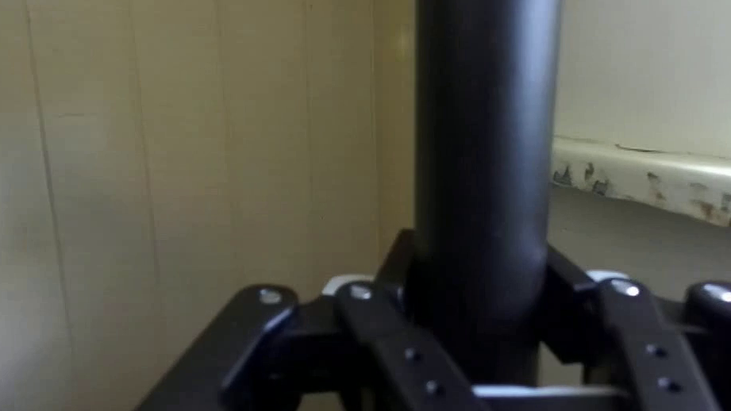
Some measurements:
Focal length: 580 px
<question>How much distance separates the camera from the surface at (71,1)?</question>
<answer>48.3 centimeters</answer>
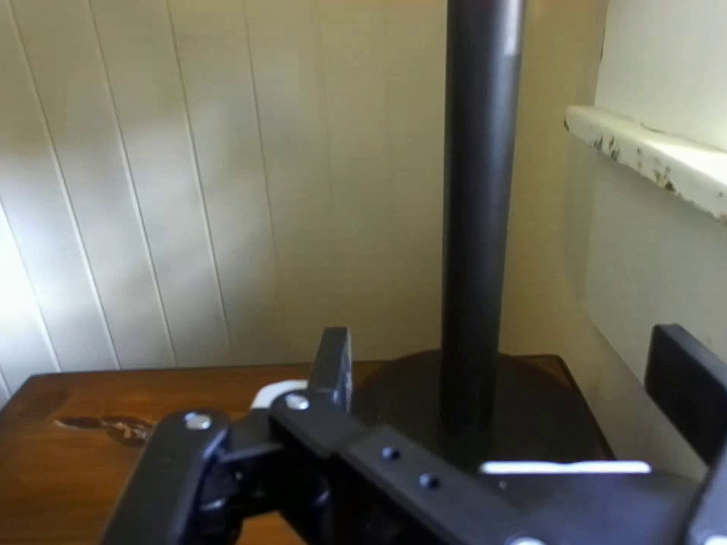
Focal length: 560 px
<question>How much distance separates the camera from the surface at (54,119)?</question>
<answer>66.9 centimeters</answer>
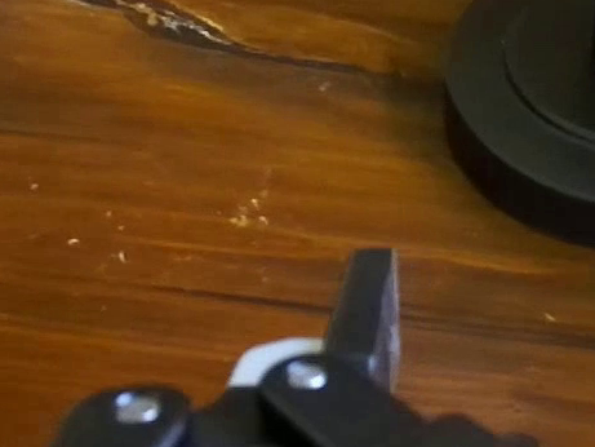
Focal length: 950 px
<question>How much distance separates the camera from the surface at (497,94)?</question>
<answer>35.4 centimeters</answer>
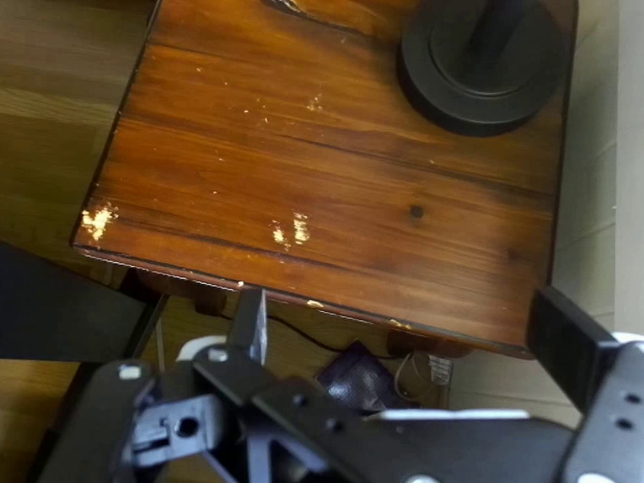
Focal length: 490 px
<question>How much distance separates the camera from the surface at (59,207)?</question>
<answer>99.0 centimeters</answer>
